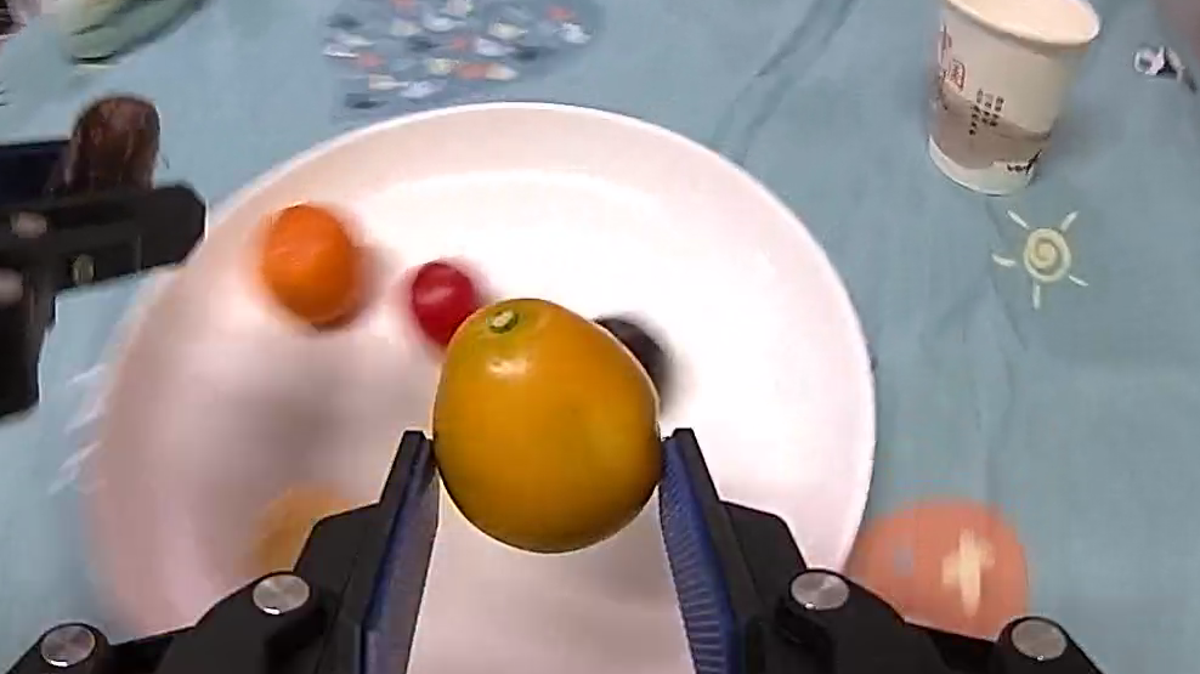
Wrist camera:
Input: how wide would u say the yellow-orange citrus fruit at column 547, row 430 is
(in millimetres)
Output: roughly 34 millimetres
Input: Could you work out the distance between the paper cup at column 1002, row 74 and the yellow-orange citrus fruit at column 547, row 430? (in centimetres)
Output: roughly 24.3 centimetres
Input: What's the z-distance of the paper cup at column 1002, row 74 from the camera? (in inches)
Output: roughly 9.6 inches
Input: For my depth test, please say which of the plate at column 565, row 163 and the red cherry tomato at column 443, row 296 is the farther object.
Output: the plate
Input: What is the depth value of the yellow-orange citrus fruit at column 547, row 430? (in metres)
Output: roughly 0.103 metres
